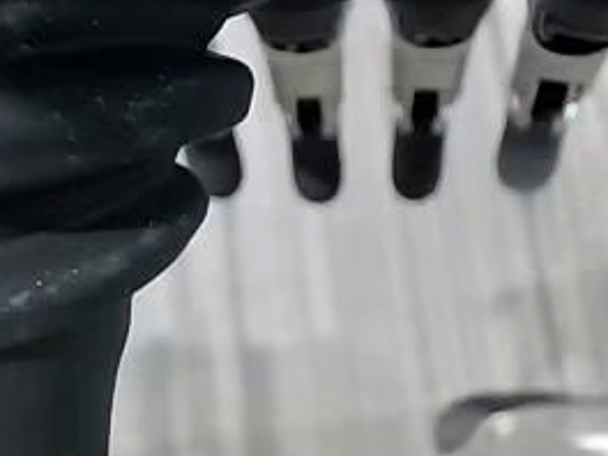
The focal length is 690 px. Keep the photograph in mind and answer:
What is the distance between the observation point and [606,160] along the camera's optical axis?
0.584 metres

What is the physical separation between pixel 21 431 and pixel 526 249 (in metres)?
0.568

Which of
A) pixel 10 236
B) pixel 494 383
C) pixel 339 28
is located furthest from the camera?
pixel 494 383

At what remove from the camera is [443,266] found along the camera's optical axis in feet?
1.993

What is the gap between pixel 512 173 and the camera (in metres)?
0.170

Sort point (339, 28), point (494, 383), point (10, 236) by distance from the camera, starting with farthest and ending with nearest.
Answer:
point (494, 383) > point (339, 28) > point (10, 236)

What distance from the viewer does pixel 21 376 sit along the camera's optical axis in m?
0.062

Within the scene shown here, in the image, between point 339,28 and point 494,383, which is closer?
point 339,28

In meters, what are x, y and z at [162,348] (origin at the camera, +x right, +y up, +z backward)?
(-0.136, -0.118, -0.675)

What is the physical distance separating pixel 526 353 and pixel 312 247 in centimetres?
21.0

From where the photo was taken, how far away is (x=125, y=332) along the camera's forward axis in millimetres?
77

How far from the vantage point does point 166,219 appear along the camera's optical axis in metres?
0.068

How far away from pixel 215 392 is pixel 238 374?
29mm

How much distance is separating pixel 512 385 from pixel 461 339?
0.183ft

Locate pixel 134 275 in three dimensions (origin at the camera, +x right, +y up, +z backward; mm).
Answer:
(-16, -5, -65)

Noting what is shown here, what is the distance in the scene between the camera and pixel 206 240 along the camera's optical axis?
67.7 cm

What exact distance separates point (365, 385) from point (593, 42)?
0.526 m

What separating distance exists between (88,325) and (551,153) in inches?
4.79

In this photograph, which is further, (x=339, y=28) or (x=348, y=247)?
(x=348, y=247)

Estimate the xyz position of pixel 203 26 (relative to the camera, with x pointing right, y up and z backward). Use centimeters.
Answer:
(-0.9, 1.8, -6.4)

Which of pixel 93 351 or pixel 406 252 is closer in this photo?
pixel 93 351

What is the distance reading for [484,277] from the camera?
596 millimetres

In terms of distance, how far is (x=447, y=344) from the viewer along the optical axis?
0.596 m
